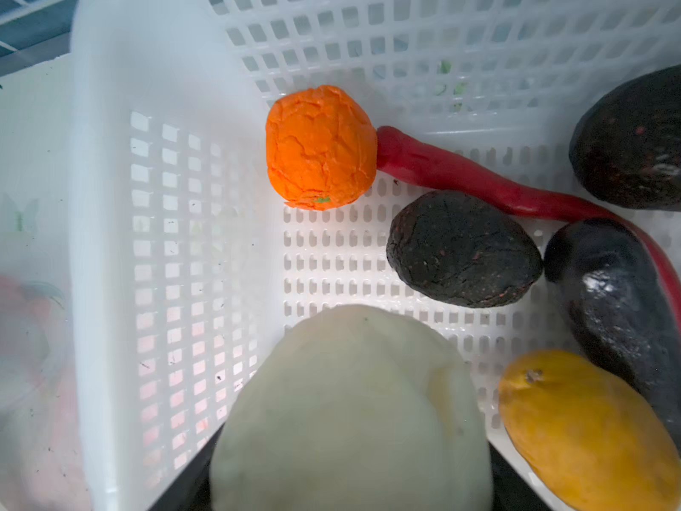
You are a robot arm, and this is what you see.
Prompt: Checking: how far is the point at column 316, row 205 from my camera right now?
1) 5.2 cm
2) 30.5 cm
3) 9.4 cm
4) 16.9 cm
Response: 4

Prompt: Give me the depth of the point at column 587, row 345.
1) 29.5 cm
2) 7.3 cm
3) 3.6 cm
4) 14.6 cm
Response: 4

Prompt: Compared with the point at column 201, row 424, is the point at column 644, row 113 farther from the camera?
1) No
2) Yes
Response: 1

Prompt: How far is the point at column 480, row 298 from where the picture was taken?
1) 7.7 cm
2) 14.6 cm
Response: 2

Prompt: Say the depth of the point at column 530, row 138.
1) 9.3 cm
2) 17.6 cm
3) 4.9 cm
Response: 2

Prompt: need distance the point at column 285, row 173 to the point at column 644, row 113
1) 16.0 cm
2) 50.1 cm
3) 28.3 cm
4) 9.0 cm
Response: 1

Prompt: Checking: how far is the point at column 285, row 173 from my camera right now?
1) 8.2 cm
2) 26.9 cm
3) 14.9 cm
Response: 3

